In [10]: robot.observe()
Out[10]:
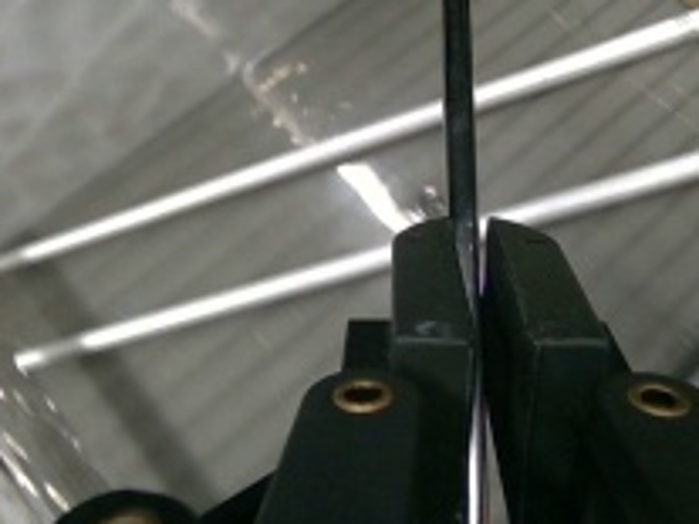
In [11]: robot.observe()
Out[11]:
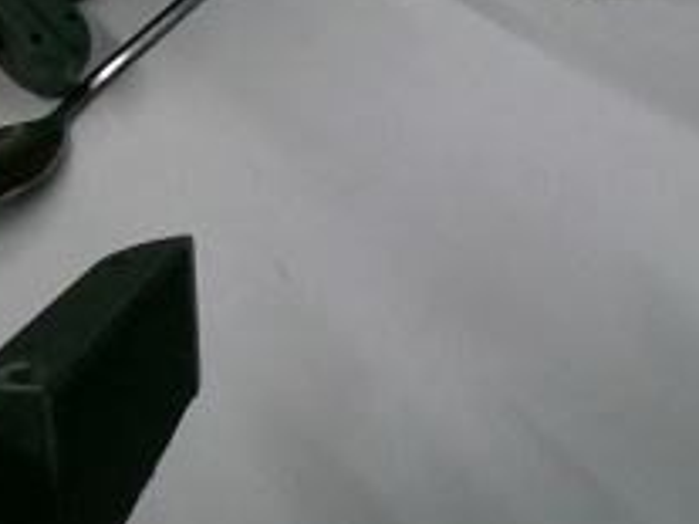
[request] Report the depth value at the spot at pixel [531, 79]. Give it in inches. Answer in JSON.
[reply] {"estimate_in": 7}
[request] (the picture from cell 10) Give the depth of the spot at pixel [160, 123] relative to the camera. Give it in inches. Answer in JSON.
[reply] {"estimate_in": 9}
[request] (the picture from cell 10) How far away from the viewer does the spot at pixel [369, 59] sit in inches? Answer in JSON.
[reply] {"estimate_in": 9}
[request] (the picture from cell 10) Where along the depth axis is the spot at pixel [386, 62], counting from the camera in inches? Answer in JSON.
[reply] {"estimate_in": 9}
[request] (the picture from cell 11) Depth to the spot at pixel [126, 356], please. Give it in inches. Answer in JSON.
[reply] {"estimate_in": 3}
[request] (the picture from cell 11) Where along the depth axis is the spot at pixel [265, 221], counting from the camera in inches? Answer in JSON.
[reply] {"estimate_in": 7}
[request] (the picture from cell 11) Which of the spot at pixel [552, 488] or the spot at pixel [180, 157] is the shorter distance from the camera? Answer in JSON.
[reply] {"estimate": "spot at pixel [552, 488]"}
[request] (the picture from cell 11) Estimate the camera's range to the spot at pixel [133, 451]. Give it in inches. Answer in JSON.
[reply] {"estimate_in": 3}
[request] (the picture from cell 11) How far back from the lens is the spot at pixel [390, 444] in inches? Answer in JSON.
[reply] {"estimate_in": 5}
